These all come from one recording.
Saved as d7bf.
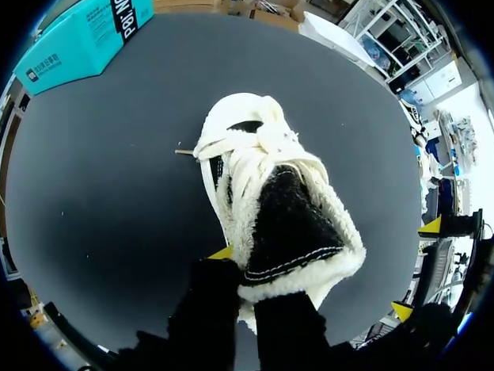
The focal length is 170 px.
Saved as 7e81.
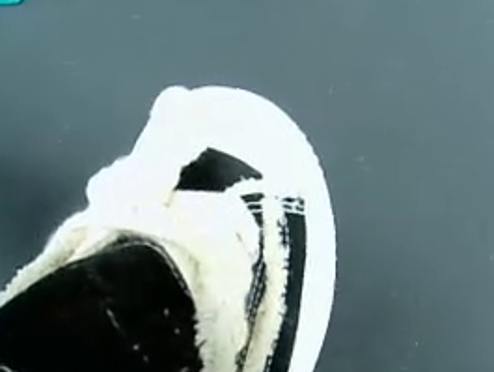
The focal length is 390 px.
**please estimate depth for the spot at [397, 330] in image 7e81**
18.4 cm

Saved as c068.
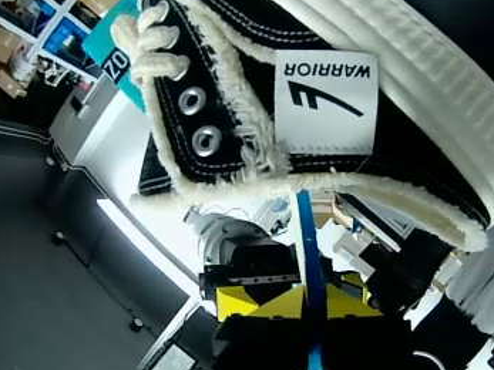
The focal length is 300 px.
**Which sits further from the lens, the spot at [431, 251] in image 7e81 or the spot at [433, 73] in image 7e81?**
the spot at [433, 73] in image 7e81

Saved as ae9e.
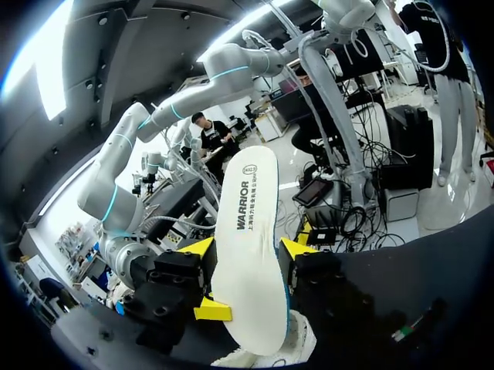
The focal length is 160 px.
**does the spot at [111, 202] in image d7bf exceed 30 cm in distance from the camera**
nope

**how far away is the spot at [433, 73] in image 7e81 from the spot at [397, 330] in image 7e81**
16.4 cm

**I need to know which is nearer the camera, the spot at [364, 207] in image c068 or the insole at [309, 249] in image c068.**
the insole at [309, 249] in image c068

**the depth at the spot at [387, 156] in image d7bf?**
25.6 cm

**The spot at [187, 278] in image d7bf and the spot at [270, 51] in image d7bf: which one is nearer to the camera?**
the spot at [187, 278] in image d7bf

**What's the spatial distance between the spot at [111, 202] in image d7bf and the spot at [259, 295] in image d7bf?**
17.5 cm

